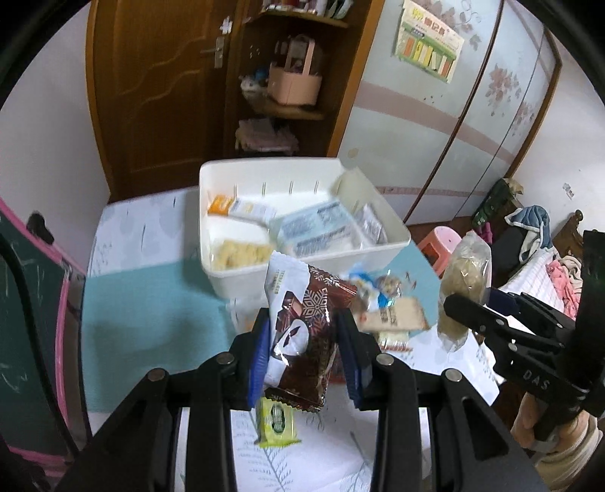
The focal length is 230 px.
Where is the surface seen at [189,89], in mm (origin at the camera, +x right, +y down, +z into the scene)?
(-616, -925, 932)

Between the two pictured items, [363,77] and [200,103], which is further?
[200,103]

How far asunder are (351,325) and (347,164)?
3.358ft

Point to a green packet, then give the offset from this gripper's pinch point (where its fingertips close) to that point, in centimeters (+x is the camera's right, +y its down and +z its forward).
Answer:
(275,420), offset (-2.8, 15.4, 8.7)

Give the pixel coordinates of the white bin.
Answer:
[310,260]

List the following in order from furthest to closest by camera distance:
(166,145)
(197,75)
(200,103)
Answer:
(166,145) > (200,103) > (197,75)

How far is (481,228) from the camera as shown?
1.751 m

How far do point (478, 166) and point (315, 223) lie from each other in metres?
1.742

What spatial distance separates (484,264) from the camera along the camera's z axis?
13.1 centimetres

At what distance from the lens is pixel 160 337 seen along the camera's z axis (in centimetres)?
26.0

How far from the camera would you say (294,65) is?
77.1cm

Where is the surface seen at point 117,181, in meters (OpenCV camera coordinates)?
(-1.243, -0.504, 1.148)

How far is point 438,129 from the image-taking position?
945 mm

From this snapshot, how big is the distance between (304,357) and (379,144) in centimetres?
108.1

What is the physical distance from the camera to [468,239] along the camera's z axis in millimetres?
155

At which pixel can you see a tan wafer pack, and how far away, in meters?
[397,318], 0.315 meters

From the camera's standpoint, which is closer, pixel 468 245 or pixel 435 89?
pixel 468 245

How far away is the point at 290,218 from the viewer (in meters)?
0.386

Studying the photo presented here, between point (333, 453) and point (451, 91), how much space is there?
138.4 cm

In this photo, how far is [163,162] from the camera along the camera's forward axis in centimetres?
122.5
